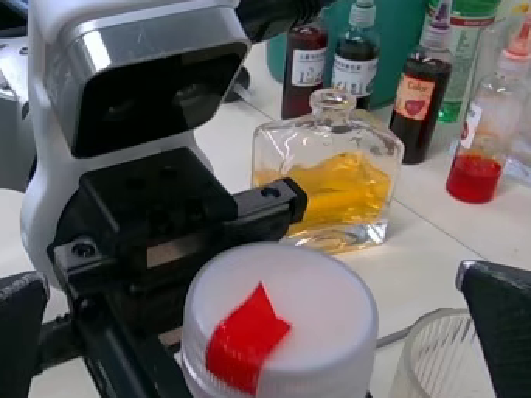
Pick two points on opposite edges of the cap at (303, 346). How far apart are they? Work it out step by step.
Actual size: about 3.7 cm
Endpoints: (183, 329), (372, 356)
Size in the image = sqrt((372 - 183)^2 + (356 - 329)^2) = 191 px
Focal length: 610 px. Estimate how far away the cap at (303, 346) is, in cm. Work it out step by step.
Distance from the camera = focal length * actual size / size in the image = 610 * 3.7 / 191 = 11.8 cm
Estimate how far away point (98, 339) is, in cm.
15.8
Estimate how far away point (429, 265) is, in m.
0.428
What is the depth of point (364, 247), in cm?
44.4
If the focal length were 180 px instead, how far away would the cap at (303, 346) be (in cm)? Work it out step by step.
Distance from the camera = focal length * actual size / size in the image = 180 * 3.7 / 191 = 3.5 cm
